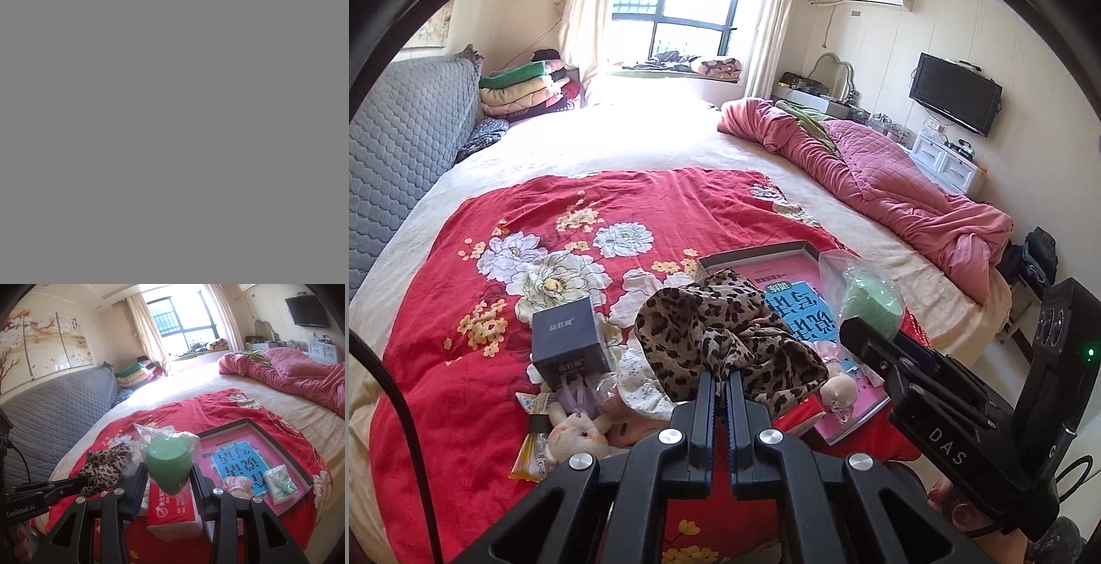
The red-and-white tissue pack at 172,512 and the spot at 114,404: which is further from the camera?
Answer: The spot at 114,404
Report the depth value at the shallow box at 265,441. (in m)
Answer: 0.297 metres
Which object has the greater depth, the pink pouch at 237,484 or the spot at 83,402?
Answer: The spot at 83,402
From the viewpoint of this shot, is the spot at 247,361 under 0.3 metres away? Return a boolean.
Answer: False
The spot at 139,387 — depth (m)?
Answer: 1.836 metres
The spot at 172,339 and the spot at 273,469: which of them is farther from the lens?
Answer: The spot at 172,339
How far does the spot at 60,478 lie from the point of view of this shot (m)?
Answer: 0.456 metres
